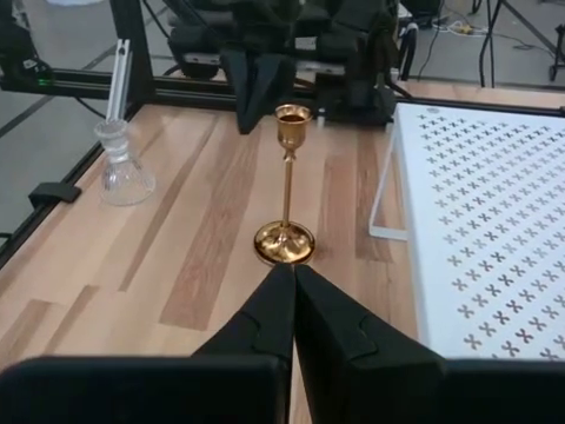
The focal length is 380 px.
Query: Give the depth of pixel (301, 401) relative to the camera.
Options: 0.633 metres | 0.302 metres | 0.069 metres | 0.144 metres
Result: 0.302 metres
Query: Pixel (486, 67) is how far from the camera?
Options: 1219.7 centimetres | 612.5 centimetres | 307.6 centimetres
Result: 307.6 centimetres
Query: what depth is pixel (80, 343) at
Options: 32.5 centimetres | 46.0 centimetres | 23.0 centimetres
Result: 32.5 centimetres
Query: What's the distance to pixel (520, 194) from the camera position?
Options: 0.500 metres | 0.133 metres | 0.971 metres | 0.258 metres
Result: 0.258 metres
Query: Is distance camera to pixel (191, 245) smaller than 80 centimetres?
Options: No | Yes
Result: Yes
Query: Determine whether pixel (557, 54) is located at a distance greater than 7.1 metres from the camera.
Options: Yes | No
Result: No
